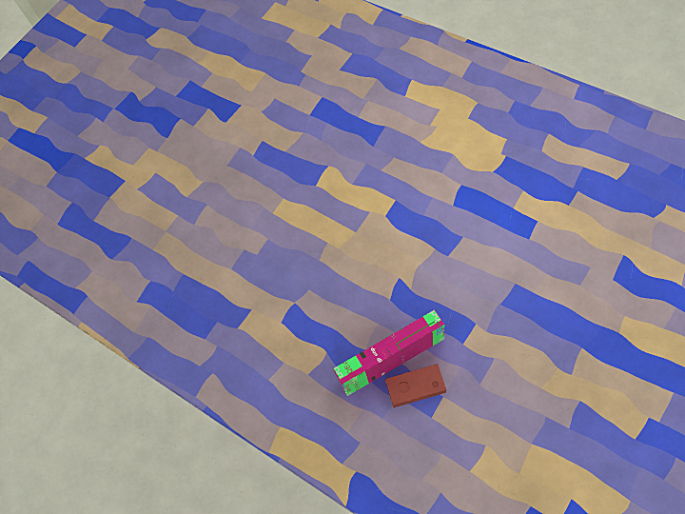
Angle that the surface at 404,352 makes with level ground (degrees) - 89 degrees
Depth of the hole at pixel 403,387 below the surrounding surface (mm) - 4 millimetres
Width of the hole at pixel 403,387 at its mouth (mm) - 16 millimetres
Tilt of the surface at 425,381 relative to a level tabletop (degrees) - 0 degrees
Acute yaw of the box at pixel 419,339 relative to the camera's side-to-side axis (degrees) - 29 degrees
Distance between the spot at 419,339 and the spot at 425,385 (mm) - 65 millimetres
